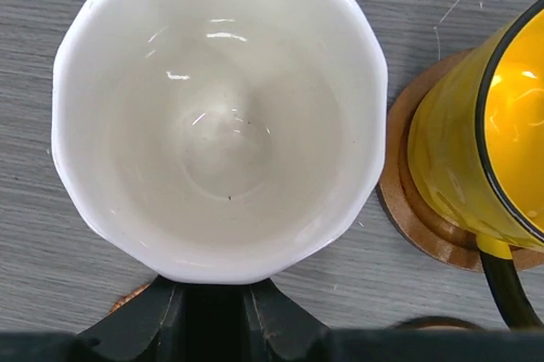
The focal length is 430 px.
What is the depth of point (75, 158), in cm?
10.5
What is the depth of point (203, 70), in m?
0.126
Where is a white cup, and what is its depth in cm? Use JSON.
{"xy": [217, 111], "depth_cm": 13.3}
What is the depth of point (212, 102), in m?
0.132
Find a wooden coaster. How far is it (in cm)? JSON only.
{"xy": [410, 225], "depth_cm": 20.9}
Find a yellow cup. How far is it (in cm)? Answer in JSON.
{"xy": [519, 111], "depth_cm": 19.7}
